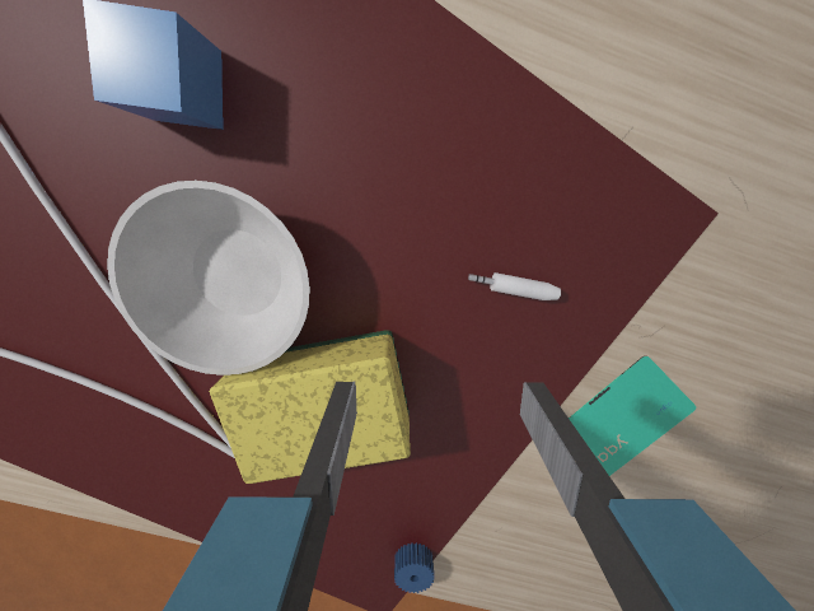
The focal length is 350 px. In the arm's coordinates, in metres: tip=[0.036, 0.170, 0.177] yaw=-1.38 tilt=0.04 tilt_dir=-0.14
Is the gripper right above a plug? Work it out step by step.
Plug: at (519, 287)
Spot straight below the gripper: (422, 310)
Error right in the picture ≈ 0.051 m
Error up in the picture ≈ 0.016 m
Picture right, in the arm's axes = (cos(yaw), sin(yaw)) = (cos(-1.38), sin(-1.38)) = (0.190, -0.982)
Picture up, in the arm's axes = (-sin(yaw), cos(yaw)) = (0.982, 0.190)
Move = error right * picture right + error up * picture up = 0.051 * (0.190, -0.982) + 0.016 * (0.982, 0.190) = (0.025, -0.047) m
Goal = tip + move = (0.036, 0.170) + (0.025, -0.047) = (0.061, 0.123) m
Distance to move = sqrt(0.025^2 + (-0.047)^2) = 0.053 m
Lined up (within 0.02 m)? 0.053 >= 0.02, so no
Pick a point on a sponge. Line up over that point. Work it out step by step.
Sponge: at (298, 397)
Spot straight below the gripper: (422, 310)
Error right in the picture ≈ -0.061 m
Error up in the picture ≈ -0.032 m
Picture right, in the arm's axes = (cos(yaw), sin(yaw)) = (cos(-1.38), sin(-1.38)) = (0.190, -0.982)
Picture up, in the arm's axes = (-sin(yaw), cos(yaw)) = (0.982, 0.190)
Move = error right * picture right + error up * picture up = -0.061 * (0.190, -0.982) + (-0.032) * (0.982, 0.190) = (-0.043, 0.054) m
Goal = tip + move = (0.036, 0.170) + (-0.043, 0.054) = (-0.007, 0.224) m
Distance to move = sqrt((-0.043)^2 + 0.054^2) = 0.069 m
Lined up already (within 0.02 m)? 0.069 >= 0.02, so no
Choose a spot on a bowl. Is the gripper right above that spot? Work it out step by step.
Bowl: at (207, 278)
Spot straight below the gripper: (422, 310)
Error right in the picture ≈ -0.116 m
Error up in the picture ≈ 0.018 m
Picture right, in the arm's axes = (cos(yaw), sin(yaw)) = (cos(-1.38), sin(-1.38)) = (0.190, -0.982)
Picture up, in the arm's axes = (-sin(yaw), cos(yaw)) = (0.982, 0.190)
Move = error right * picture right + error up * picture up = -0.116 * (0.190, -0.982) + 0.018 * (0.982, 0.190) = (-0.004, 0.117) m
Goal = tip + move = (0.036, 0.170) + (-0.004, 0.117) = (0.032, 0.287) m
Distance to move = sqrt((-0.004)^2 + 0.117^2) = 0.117 m
Lined up (within 0.02 m)? 0.117 >= 0.02, so no
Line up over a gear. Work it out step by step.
Gear: at (413, 568)
Spot straight below the gripper: (422, 310)
Error right in the picture ≈ -0.002 m
Error up in the picture ≈ -0.176 m
Picture right, in the arm's axes = (cos(yaw), sin(yaw)) = (cos(-1.38), sin(-1.38)) = (0.190, -0.982)
Picture up, in the arm's axes = (-sin(yaw), cos(yaw)) = (0.982, 0.190)
Move = error right * picture right + error up * picture up = -0.002 * (0.190, -0.982) + (-0.176) * (0.982, 0.190) = (-0.173, -0.031) m
Goal = tip + move = (0.036, 0.170) + (-0.173, -0.031) = (-0.137, 0.139) m
Distance to move = sqrt((-0.173)^2 + (-0.031)^2) = 0.176 m
Lined up already (within 0.02 m)? 0.176 >= 0.02, so no
